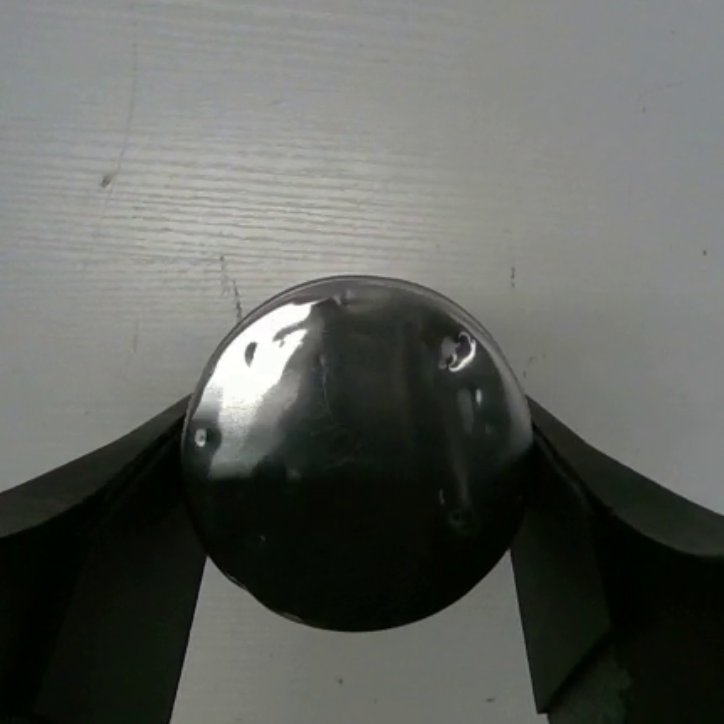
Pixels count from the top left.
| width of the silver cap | 57 millimetres |
